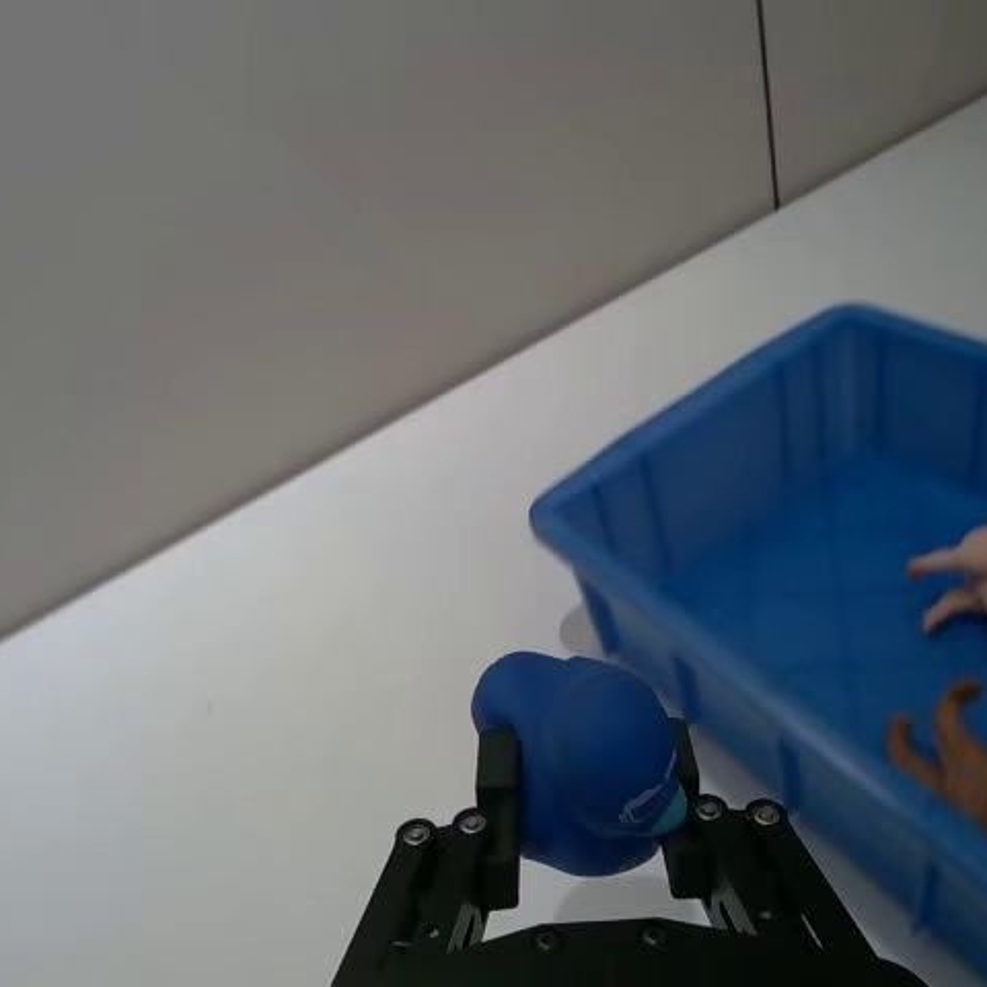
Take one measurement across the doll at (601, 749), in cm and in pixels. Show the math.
Actual span ≈ 3.2 cm
Opposite edges: (522, 779), (670, 724)
Span in the image = √((670 - 522)² + (779 - 724)²) = 158 px
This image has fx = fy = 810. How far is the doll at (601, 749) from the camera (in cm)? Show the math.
Depth = focal length · actual span / span in the image = 810 · 3.2 / 158 = 16.4 cm
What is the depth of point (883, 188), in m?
0.591
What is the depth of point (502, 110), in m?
0.465
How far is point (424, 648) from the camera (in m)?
0.347
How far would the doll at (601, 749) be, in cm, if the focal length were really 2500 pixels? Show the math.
Depth = focal length · actual span / span in the image = 2500 · 3.2 / 158 = 50.6 cm
